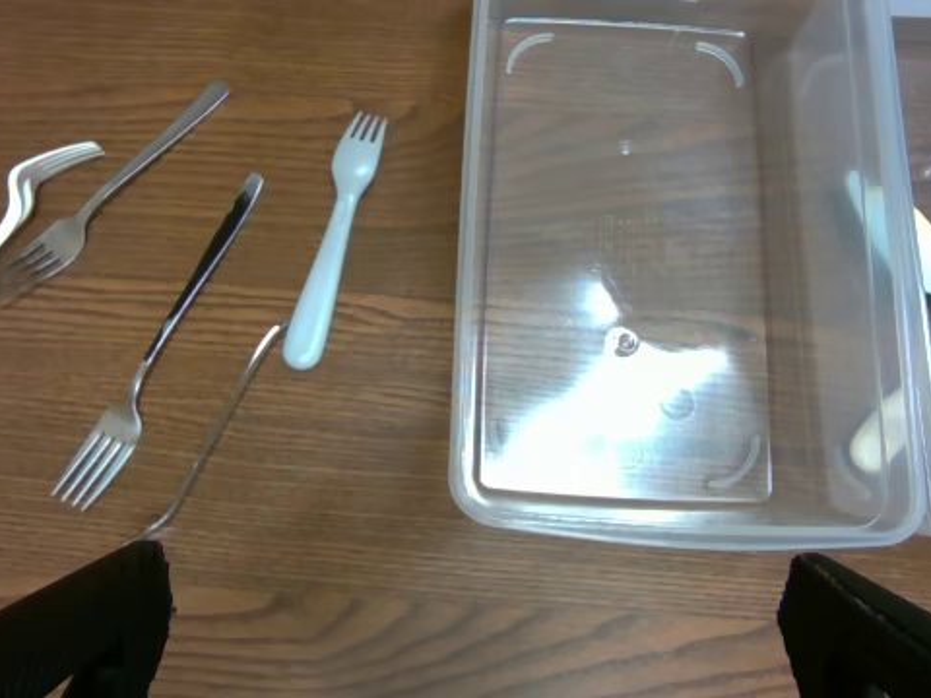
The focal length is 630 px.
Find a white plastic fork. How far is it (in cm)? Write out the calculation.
Pixel: (353, 165)
Edges: (295, 369), (368, 115)
Size in the image = √((368 − 295)² + (369 − 115)²) = 264 px
True size ≈ 15.9 cm
Depth = focal length × true size / size in the image = 630 × 15.9 / 264 = 37.9 cm
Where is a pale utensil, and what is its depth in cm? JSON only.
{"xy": [43, 165], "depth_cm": 36.2}
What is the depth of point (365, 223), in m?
0.36
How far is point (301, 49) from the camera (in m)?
0.39
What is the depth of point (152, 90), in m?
0.38
